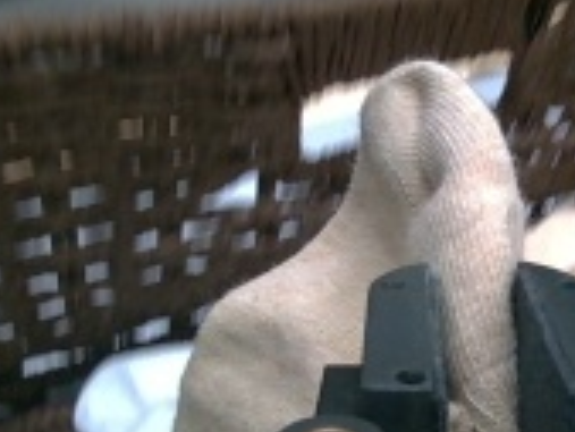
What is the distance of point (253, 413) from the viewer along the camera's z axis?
116 mm

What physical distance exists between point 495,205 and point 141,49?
9.7 centimetres

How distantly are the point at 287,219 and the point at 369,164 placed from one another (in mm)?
86

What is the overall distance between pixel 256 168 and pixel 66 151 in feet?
0.169

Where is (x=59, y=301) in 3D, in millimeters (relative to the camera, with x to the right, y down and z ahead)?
(-62, 24, 214)

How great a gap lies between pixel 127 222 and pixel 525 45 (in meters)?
0.133

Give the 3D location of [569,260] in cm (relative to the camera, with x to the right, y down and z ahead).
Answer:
(10.6, 1.6, 26.5)

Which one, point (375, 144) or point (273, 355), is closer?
point (273, 355)

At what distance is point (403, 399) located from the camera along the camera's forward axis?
7.6 centimetres

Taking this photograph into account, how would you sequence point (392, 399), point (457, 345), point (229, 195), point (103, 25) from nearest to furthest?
point (392, 399) < point (457, 345) < point (103, 25) < point (229, 195)

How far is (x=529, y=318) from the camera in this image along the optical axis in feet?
0.305

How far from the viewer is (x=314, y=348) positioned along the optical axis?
116 millimetres

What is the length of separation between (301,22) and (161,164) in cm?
5.2

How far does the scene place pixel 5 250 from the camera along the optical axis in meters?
0.198

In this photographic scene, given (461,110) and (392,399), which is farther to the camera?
(461,110)

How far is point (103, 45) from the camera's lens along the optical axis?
0.179 meters

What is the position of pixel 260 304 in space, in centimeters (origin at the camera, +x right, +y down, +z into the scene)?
(-0.4, 1.5, 12.3)

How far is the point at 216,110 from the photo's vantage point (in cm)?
20.0

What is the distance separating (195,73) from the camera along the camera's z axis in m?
0.192

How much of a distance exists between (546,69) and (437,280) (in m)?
0.149

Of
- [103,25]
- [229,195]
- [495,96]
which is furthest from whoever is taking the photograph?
[495,96]

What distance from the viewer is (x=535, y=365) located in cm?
8.8

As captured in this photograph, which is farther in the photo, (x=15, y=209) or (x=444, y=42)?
(x=444, y=42)
